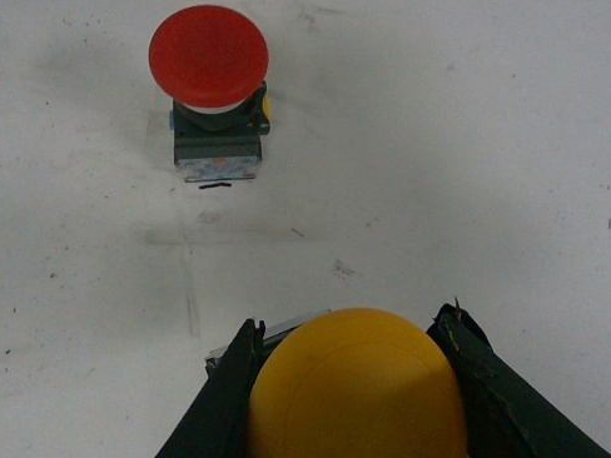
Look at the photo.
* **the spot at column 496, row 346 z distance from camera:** 21.8 cm.
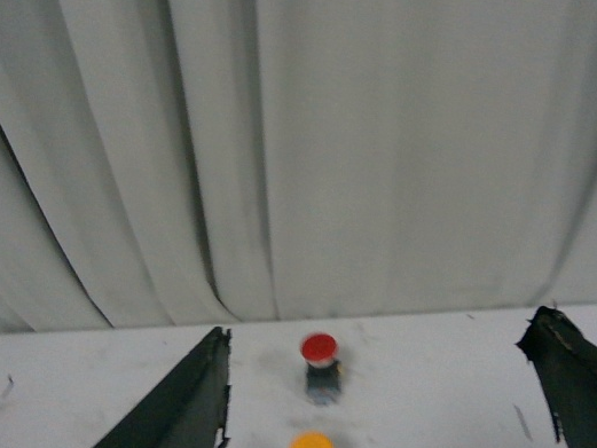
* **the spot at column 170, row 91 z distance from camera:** 41.7 cm.
